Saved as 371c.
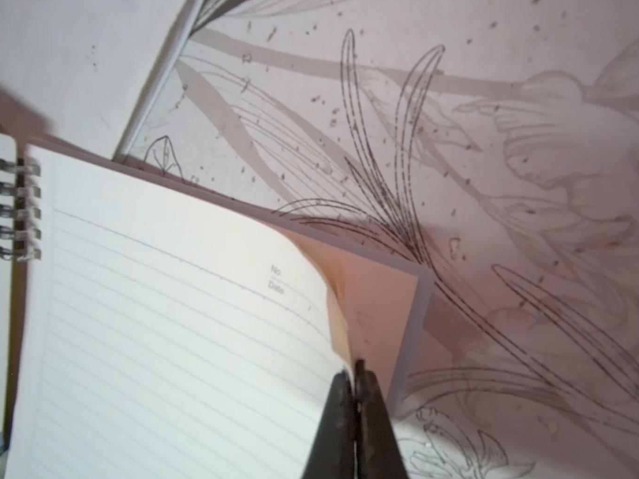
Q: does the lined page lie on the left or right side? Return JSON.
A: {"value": "left"}
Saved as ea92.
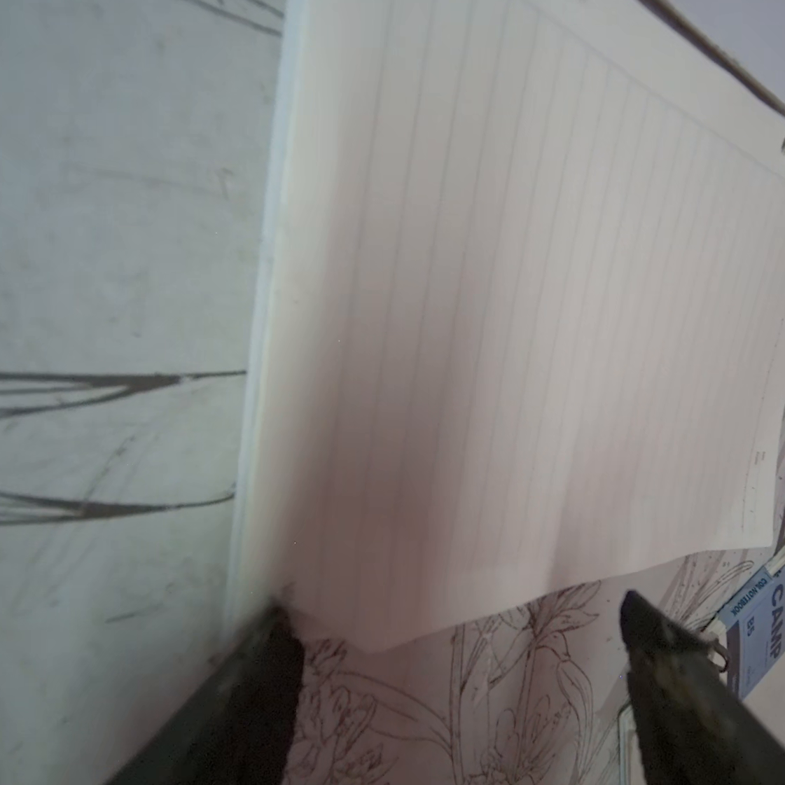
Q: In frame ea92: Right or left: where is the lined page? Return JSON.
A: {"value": "right"}
